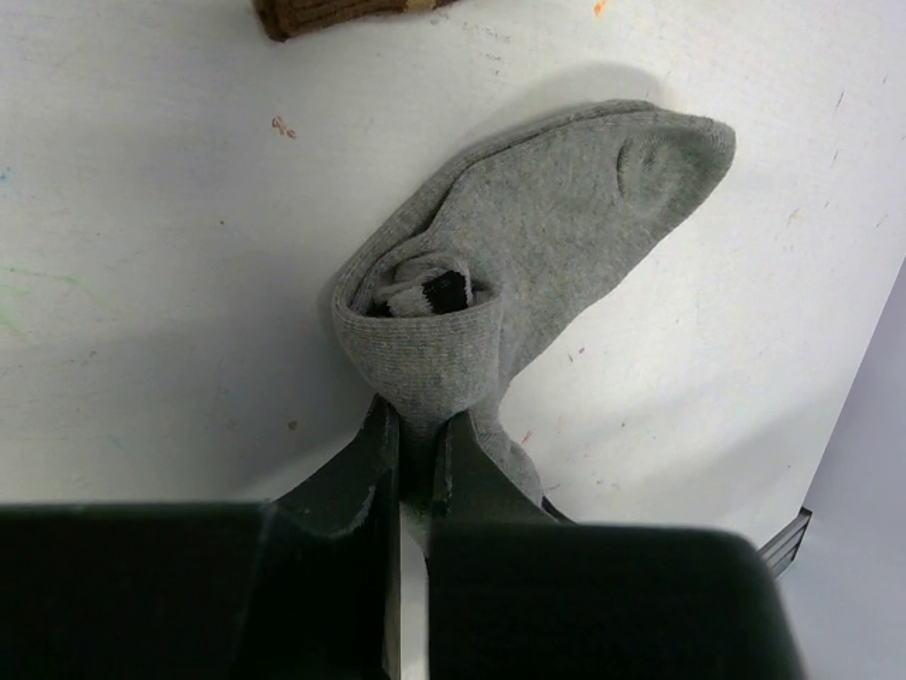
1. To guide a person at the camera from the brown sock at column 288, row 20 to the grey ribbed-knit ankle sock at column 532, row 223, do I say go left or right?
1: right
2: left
1: right
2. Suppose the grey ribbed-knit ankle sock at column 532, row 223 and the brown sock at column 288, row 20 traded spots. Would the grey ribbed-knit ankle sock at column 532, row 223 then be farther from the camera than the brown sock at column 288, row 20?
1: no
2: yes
1: no
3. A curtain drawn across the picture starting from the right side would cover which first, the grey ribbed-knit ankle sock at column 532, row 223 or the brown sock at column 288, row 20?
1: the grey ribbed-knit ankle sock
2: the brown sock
1: the grey ribbed-knit ankle sock
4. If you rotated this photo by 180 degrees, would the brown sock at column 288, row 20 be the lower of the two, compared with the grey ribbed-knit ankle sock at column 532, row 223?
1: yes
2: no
1: yes
